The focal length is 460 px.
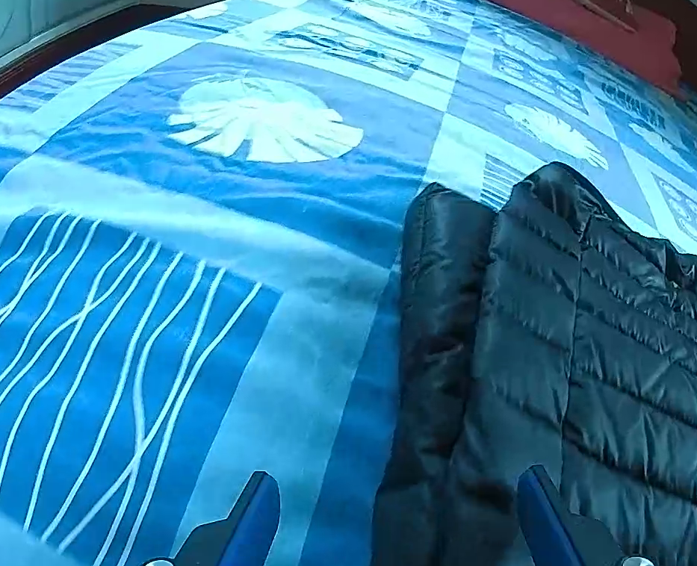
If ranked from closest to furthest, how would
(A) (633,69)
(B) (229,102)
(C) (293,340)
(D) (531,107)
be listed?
(C) (293,340)
(B) (229,102)
(D) (531,107)
(A) (633,69)

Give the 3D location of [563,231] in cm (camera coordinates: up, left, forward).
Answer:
(3.1, -11.4, 22.8)

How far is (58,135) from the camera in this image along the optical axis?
0.845 feet

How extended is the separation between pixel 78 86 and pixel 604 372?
40.8 cm

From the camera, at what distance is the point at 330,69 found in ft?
1.33

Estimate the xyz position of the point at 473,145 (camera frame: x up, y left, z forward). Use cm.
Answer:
(12.0, -10.3, 37.1)

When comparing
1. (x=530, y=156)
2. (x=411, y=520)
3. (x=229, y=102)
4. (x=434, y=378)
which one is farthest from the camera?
(x=530, y=156)

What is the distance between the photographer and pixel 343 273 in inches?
9.16

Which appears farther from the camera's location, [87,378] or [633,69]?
[633,69]

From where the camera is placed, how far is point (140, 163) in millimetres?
254

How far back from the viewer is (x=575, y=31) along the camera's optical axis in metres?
1.09

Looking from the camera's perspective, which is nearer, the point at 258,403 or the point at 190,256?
the point at 258,403

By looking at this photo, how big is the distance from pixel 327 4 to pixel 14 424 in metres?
0.68

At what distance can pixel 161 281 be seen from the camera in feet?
0.67

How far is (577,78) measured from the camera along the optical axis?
2.401 ft

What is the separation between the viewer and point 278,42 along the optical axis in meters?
0.43

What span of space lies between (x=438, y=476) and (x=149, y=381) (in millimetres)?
119

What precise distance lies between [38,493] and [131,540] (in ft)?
0.14

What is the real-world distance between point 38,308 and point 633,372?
0.27m

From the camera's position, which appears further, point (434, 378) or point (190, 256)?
point (190, 256)

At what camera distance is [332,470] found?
0.541ft

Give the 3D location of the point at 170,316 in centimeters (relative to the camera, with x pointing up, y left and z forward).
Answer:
(-1.3, 7.9, 19.3)
